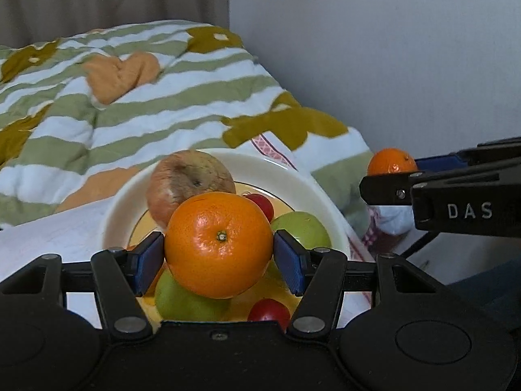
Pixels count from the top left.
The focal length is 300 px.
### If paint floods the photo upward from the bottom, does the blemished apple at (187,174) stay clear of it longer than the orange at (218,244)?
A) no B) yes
B)

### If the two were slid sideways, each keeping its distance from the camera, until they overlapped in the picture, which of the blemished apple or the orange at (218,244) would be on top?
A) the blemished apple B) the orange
B)

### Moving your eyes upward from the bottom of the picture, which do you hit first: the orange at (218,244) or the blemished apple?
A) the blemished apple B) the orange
B)

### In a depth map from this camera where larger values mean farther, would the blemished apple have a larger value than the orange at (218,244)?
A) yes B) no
A)

